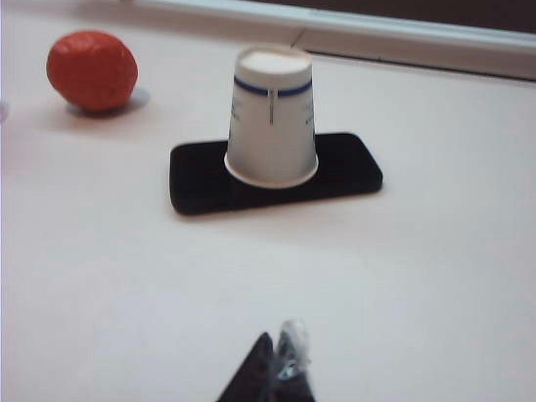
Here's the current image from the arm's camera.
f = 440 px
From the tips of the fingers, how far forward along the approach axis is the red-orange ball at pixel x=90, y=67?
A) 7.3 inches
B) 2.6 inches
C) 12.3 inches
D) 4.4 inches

C

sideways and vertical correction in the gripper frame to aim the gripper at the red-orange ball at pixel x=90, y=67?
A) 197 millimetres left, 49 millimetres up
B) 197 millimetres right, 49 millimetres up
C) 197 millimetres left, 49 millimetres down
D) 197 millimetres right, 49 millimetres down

C

